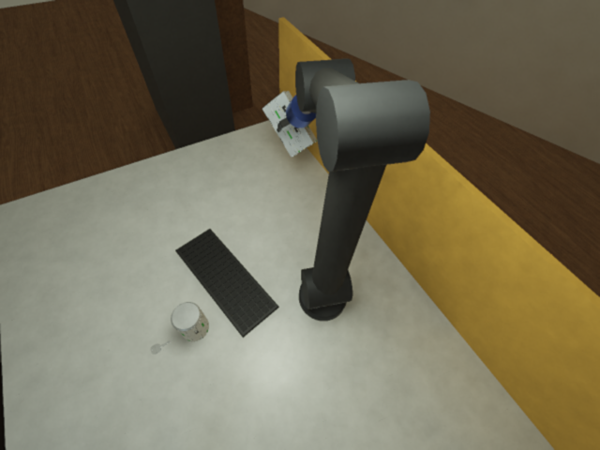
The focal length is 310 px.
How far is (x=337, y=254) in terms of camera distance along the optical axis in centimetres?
62.9

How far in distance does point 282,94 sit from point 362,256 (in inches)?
22.81

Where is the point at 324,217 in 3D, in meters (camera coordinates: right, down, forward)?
(0.046, -0.013, 0.568)

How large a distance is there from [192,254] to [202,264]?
0.050 metres

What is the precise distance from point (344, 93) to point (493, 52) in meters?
2.543

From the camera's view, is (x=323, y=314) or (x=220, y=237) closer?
(x=323, y=314)

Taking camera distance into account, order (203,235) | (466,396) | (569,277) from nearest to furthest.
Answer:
(569,277) < (466,396) < (203,235)

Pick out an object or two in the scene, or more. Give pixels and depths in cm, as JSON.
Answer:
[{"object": "keyboard", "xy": [227, 281], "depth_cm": 93.0}, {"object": "can", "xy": [189, 322], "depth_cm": 76.4}, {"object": "box", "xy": [289, 133], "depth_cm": 102.8}]

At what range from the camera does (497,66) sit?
227.6 centimetres

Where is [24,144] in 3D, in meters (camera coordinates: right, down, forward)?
(-1.872, -0.545, 2.109)

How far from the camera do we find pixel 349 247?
0.613m

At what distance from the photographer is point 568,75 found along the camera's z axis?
6.744ft

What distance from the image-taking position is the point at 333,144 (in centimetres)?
38.9

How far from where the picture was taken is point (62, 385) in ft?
2.530

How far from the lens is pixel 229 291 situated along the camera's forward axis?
91.0 cm

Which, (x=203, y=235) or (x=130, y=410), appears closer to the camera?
(x=130, y=410)

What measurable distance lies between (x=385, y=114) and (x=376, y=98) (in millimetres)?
22

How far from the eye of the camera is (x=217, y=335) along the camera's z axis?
0.855 m
